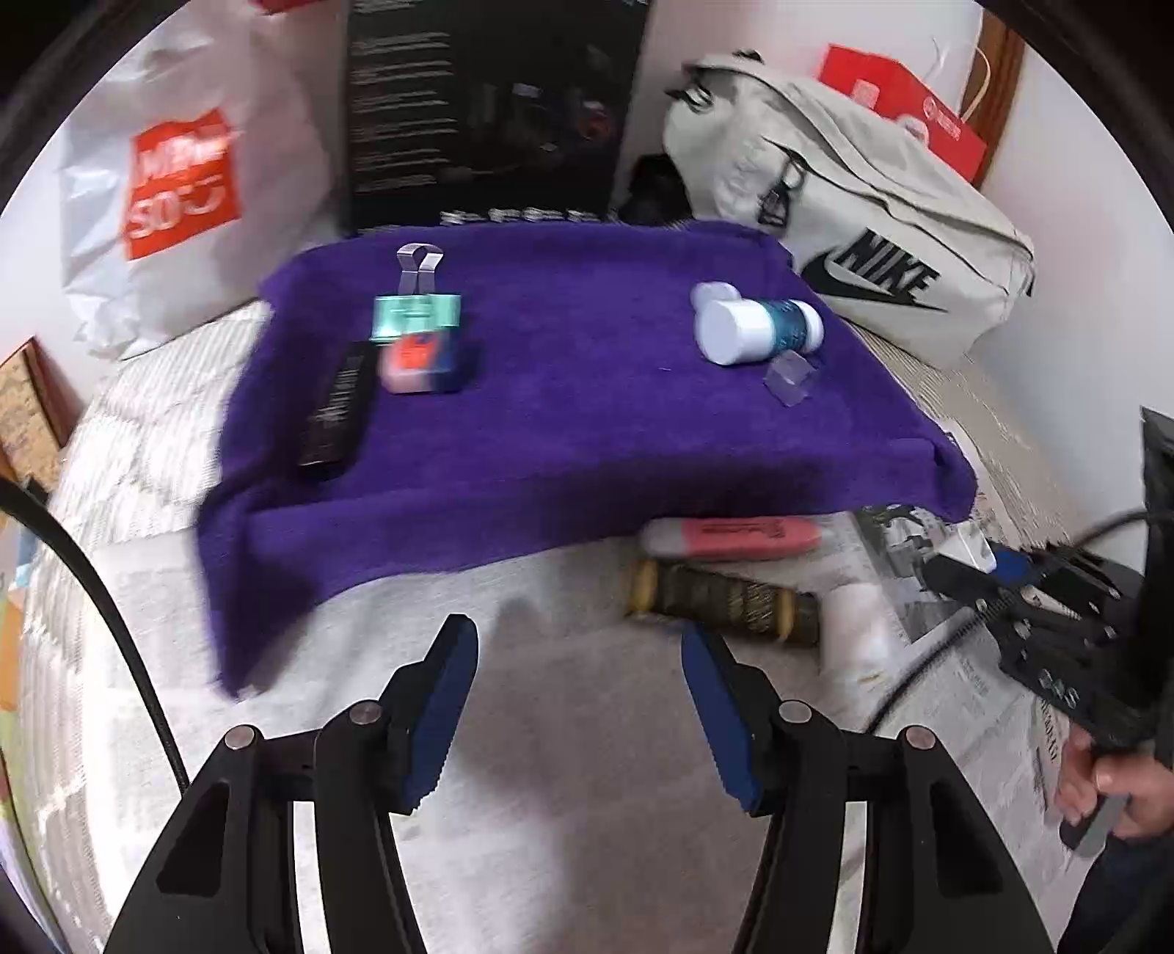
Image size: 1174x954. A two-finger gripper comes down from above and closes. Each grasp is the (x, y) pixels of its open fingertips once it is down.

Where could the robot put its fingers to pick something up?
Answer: [[363, 385], [484, 362]]

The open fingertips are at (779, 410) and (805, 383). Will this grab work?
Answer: Yes

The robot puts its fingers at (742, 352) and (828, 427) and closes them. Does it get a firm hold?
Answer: No

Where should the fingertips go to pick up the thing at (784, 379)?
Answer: [[752, 403], [820, 385]]

